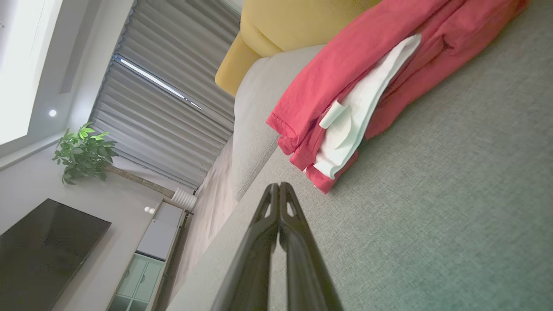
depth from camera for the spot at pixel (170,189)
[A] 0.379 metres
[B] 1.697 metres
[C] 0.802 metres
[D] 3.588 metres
[D]

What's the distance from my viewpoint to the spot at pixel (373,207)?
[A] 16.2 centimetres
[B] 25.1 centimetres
[A]

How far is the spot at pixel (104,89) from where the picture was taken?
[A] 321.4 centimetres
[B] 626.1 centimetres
[A]

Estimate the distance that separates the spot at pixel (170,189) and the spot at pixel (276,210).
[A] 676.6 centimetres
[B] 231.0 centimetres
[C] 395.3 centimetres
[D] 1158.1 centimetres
[C]

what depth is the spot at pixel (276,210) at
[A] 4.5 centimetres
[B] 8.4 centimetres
[B]

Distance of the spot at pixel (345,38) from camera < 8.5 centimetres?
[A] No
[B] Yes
[A]

